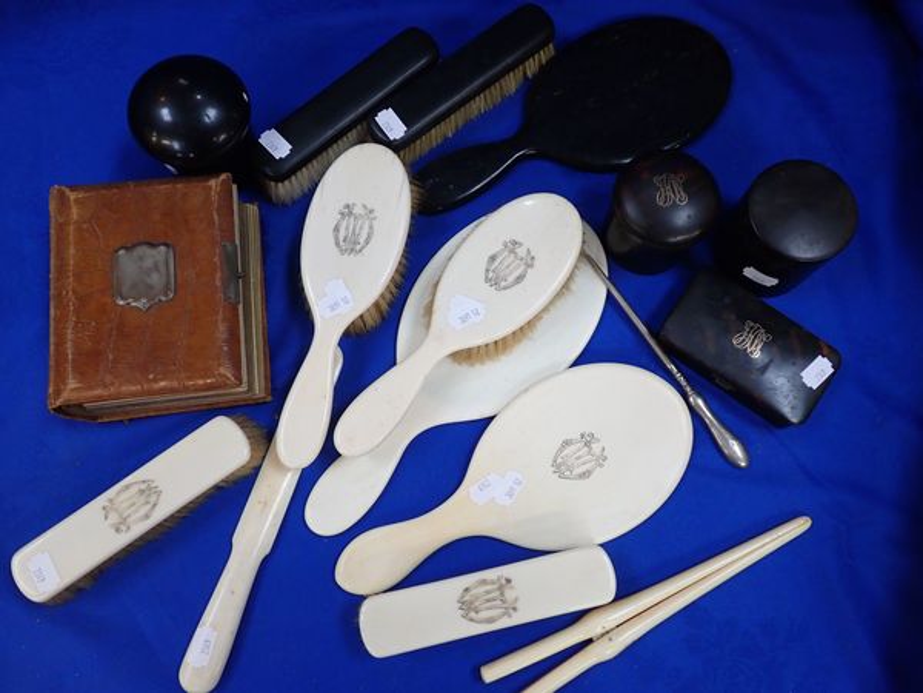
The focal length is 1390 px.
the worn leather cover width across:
138 mm
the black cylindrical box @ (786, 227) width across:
68 mm
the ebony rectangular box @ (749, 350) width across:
64 mm
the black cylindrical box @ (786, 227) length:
95 mm
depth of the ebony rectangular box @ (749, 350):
944 mm
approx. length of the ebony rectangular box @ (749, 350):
116 mm
